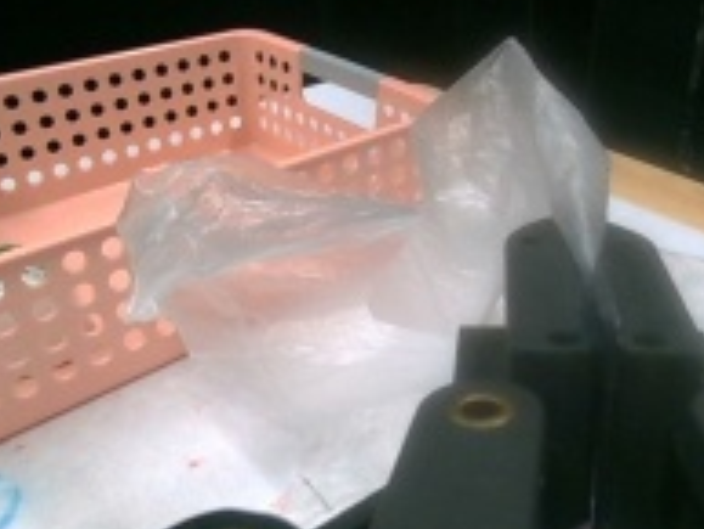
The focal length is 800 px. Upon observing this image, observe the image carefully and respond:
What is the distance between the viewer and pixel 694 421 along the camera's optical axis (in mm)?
66

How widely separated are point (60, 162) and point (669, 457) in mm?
500

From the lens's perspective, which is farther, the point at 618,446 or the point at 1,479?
the point at 1,479

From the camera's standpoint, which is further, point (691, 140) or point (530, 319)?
point (691, 140)

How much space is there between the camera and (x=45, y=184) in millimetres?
522

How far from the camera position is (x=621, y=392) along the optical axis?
75 millimetres

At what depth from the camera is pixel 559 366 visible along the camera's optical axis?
7.7 centimetres

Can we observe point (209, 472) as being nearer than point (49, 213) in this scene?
Yes

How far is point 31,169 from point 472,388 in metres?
0.487

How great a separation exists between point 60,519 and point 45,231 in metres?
0.227

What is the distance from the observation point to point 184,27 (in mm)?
1268

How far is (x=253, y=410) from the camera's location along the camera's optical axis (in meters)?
0.351

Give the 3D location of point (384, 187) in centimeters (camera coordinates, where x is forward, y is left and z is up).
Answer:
(42.2, -1.9, 4.0)

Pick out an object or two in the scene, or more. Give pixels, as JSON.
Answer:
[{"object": "clear plastic bag", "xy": [505, 136]}]

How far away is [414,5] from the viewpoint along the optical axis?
1510 mm

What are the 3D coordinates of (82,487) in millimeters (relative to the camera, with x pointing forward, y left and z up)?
(324, 99, -84)

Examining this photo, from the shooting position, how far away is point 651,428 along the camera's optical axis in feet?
0.245

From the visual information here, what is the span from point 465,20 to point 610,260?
4.993 ft
